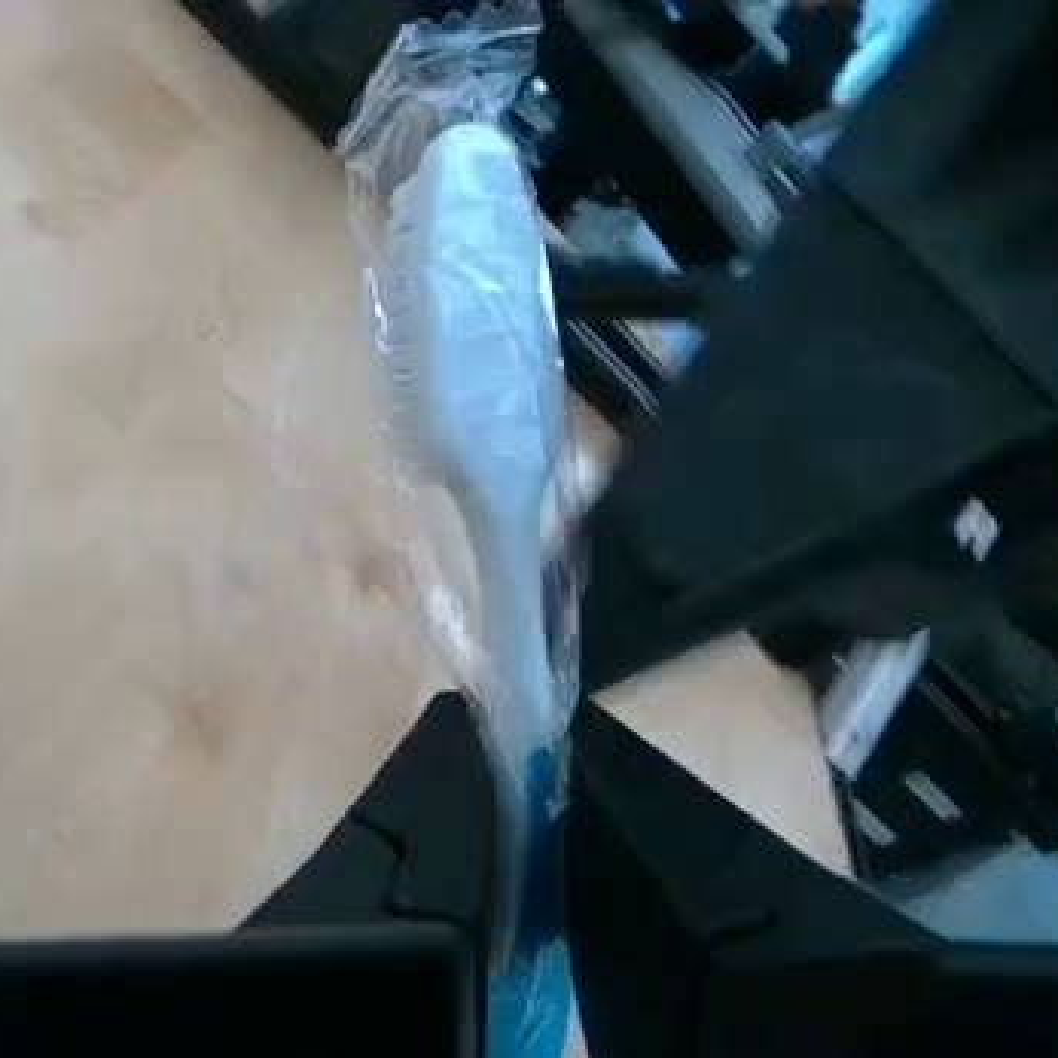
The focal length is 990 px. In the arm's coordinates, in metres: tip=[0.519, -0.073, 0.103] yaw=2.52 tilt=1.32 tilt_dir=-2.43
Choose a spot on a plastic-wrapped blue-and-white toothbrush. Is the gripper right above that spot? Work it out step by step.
Plastic-wrapped blue-and-white toothbrush: pixel (480, 367)
Where the gripper would land: (60, 1027)
Gap right in the image ≈ -0.031 m (as if seen from straight overhead; perspective puts the point's pixel right of the landing spot)
Gap up in the image ≈ 0.010 m
Image right, in the arm's axes = (cos(yaw), sin(yaw)) = (cos(2.52), sin(2.52)) = (-0.813, 0.582)
Image up, in the arm's axes = (-sin(yaw), cos(yaw)) = (-0.582, -0.813)
Move = gap right · image right + gap up · image up = -0.031 · (-0.813, 0.582) + 0.010 · (-0.582, -0.813) = (0.019, -0.026) m
Target = tip + move = (0.519, -0.073) + (0.019, -0.026) = (0.538, -0.099) m
Distance to move = √(0.019² + (-0.026)²) = 0.032 m
Lined up (within 0.02 m)? 0.032 ≥ 0.02, so no
